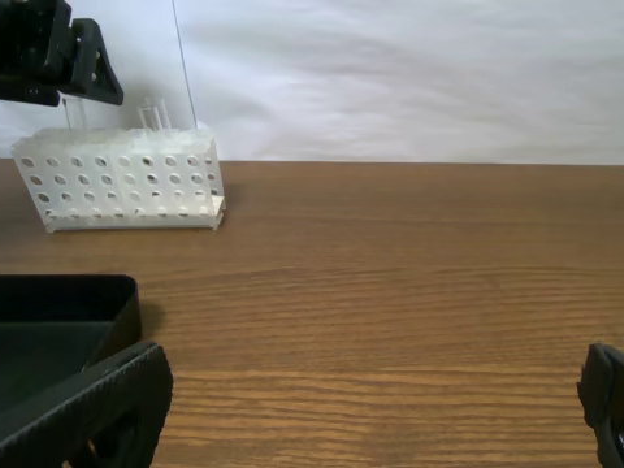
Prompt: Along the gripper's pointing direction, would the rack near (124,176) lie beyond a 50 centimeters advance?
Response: no

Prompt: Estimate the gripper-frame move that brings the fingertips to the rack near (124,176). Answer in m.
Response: 0.251 meters to the left, then 0.069 meters down, then 0.316 meters forward

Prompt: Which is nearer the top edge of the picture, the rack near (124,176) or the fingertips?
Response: the rack near (124,176)

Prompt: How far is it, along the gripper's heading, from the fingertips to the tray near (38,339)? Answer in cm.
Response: 16.7 centimeters

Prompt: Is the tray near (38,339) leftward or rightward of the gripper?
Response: left

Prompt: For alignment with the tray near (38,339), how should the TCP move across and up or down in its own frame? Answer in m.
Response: 0.257 meters to the left, then 0.145 meters down

